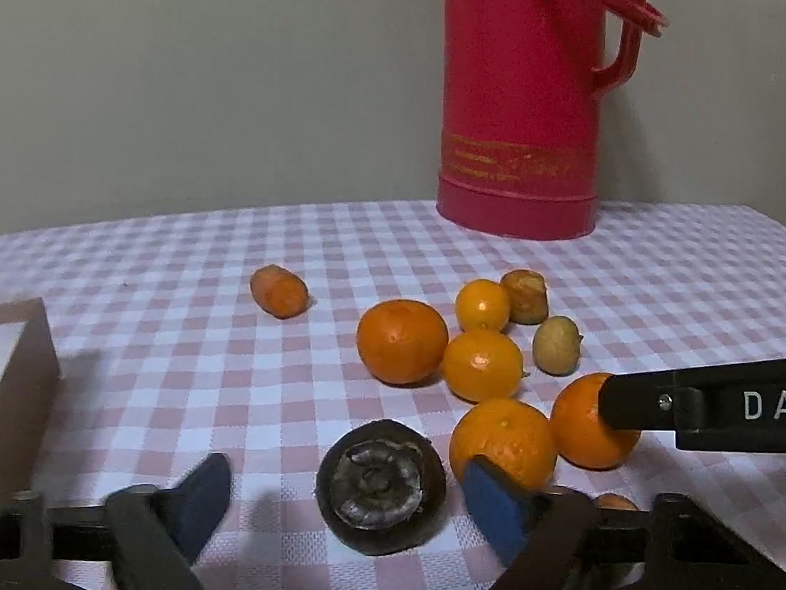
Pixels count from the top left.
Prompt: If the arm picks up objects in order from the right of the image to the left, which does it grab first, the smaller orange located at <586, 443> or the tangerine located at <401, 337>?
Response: the smaller orange

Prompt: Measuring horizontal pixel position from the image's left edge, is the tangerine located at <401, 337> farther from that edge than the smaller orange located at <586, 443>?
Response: no

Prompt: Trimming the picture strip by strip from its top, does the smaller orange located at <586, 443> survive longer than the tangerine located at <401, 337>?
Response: yes

